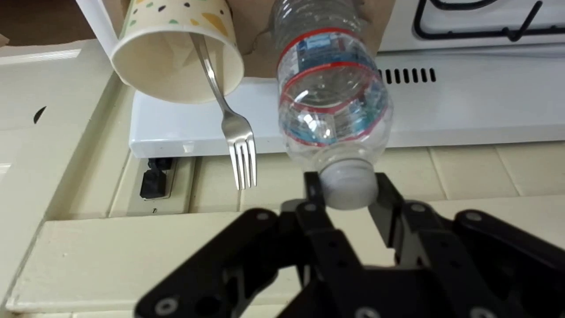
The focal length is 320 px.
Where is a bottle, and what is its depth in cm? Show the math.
Location: (334, 100)
Edges: (279, 107), (389, 98)
Apparent size = sqrt((389 - 279)^2 + (107 - 98)^2) = 110 px
Physical size: about 6.0 cm
Distance from the camera = focal length * physical size / apparent size = 320 * 6.0 / 110 = 17.5 cm
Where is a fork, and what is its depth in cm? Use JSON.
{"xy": [236, 127], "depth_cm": 26.4}
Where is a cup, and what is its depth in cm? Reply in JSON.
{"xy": [156, 62], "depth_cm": 27.0}
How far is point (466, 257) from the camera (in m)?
0.091
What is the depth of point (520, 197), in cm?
36.3
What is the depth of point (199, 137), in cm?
39.2
